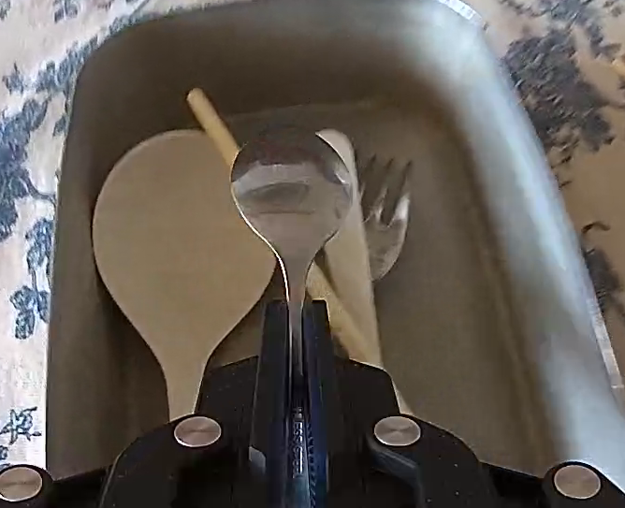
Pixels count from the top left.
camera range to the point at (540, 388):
153 mm
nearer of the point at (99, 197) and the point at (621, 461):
The point at (621, 461)
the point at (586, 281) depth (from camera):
121 mm
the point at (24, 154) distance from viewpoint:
208 mm
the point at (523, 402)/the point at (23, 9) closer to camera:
The point at (523, 402)
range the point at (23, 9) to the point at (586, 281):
278 mm
